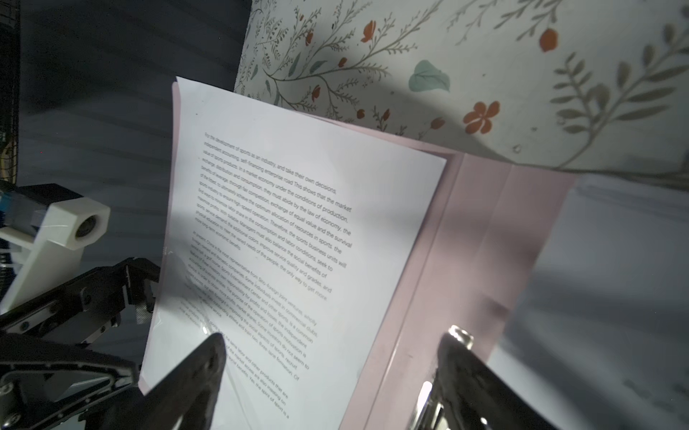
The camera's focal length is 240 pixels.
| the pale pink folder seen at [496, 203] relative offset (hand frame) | 7.7 cm right, 4.0 cm up, 3.8 cm forward |
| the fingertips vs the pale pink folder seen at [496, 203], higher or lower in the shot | lower |
